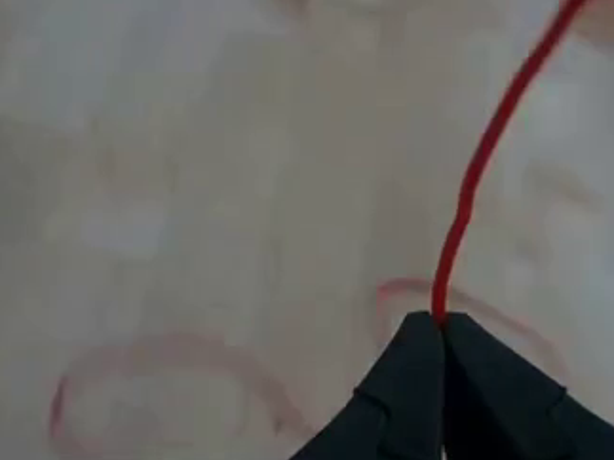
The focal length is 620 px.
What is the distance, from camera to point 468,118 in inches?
13.32

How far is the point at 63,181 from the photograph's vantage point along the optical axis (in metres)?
0.269

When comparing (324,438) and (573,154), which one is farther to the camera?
(573,154)

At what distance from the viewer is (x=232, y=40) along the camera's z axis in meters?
0.334

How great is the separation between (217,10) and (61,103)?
0.103 metres

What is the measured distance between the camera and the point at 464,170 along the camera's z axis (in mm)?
317

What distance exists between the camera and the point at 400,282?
273 mm

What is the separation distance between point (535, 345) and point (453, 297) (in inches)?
1.68

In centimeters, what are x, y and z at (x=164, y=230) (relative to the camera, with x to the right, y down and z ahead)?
(-5.8, 0.0, 26.5)

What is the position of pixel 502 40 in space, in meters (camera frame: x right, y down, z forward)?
(0.126, -0.122, 0.384)

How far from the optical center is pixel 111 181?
273 millimetres

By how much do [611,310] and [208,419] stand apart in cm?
19.5

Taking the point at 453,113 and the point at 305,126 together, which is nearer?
the point at 305,126

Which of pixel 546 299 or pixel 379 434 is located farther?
pixel 546 299

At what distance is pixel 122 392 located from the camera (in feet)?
0.745

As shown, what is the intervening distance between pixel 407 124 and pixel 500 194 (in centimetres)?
6.2

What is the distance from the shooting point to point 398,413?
66 millimetres
